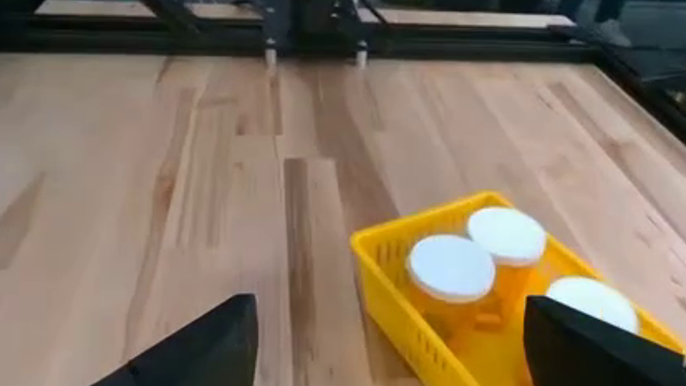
1. Could you figure out which of the spot at (468,183) and the spot at (347,255) is farther away?
[A] the spot at (468,183) [B] the spot at (347,255)
[A]
2. What's the camera depth reading for the spot at (400,373)?
[A] 303 millimetres [B] 159 millimetres
[A]
3. How long would a straight line from the spot at (375,255) to the spot at (368,303) be?
[A] 3 millimetres [B] 16 millimetres [C] 35 millimetres [D] 7 millimetres
[C]
4. Which would the camera see as farther away: the spot at (368,303) or the spot at (517,103)?
[A] the spot at (368,303) [B] the spot at (517,103)
[B]
